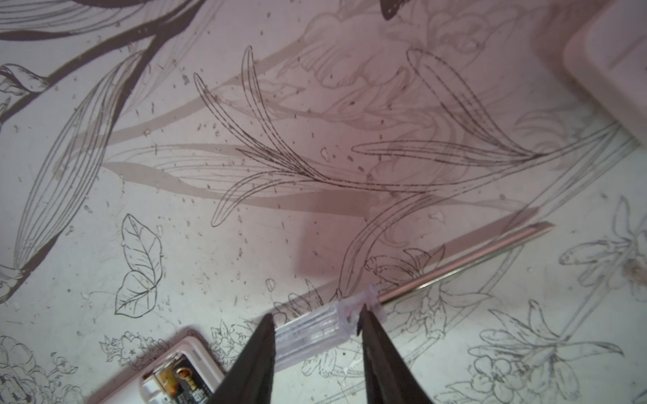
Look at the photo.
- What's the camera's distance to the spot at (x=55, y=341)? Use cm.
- Depth: 16.5 centimeters.
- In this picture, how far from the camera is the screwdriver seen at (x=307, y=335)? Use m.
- The screwdriver seen at (x=307, y=335) sits about 0.112 meters away.
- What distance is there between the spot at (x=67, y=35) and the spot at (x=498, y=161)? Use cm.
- About 22.5 centimeters apart.
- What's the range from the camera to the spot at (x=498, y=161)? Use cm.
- It's 9.1 centimeters away.
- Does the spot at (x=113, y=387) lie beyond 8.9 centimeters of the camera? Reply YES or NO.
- YES
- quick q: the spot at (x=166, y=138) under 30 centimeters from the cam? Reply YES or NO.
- YES
